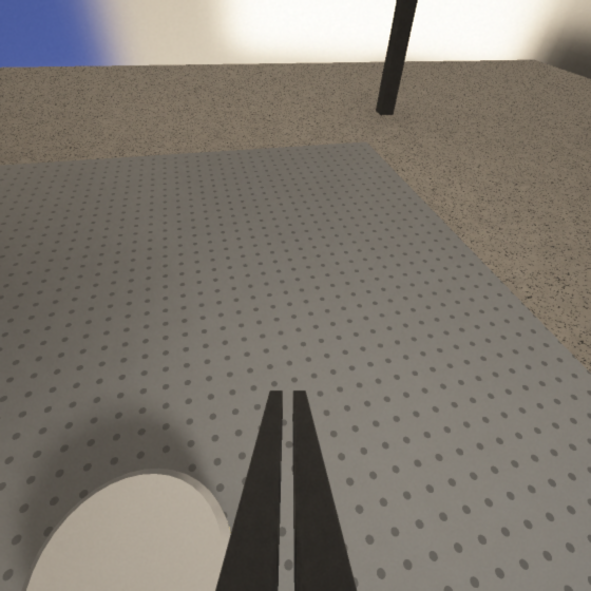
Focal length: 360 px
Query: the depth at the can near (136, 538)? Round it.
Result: 16 cm.
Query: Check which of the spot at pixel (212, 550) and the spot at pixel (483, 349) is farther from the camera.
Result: The spot at pixel (483, 349).
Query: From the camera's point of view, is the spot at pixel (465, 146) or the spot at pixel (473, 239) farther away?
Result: The spot at pixel (465, 146).
